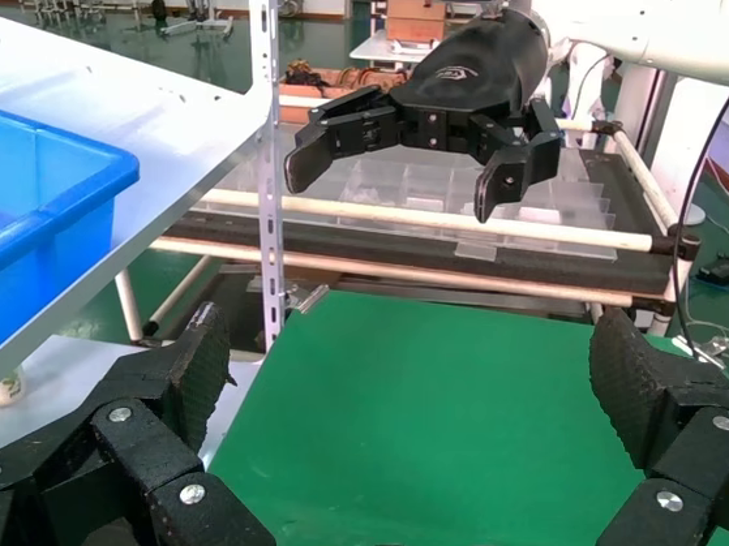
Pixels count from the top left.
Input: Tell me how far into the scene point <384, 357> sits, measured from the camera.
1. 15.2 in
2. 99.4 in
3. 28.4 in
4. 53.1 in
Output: 3
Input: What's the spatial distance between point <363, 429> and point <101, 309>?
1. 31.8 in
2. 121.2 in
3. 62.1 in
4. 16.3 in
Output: 3
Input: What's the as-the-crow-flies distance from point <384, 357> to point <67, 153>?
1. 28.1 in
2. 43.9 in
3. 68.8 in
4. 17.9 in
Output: 4
